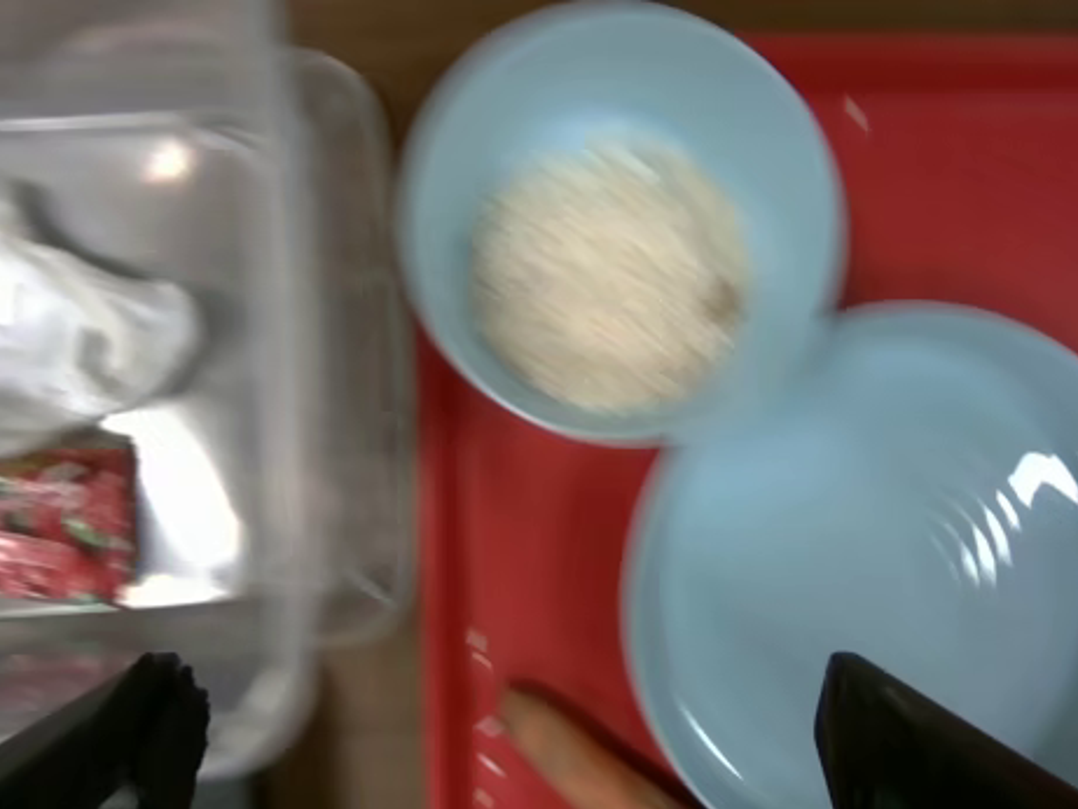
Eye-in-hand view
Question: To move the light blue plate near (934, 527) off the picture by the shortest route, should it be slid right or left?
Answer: right

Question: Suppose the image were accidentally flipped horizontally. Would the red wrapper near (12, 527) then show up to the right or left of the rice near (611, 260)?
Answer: right

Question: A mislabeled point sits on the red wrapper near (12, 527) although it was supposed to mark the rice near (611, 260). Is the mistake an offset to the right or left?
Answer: left

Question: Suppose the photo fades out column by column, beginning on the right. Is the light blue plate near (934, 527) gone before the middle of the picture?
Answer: yes

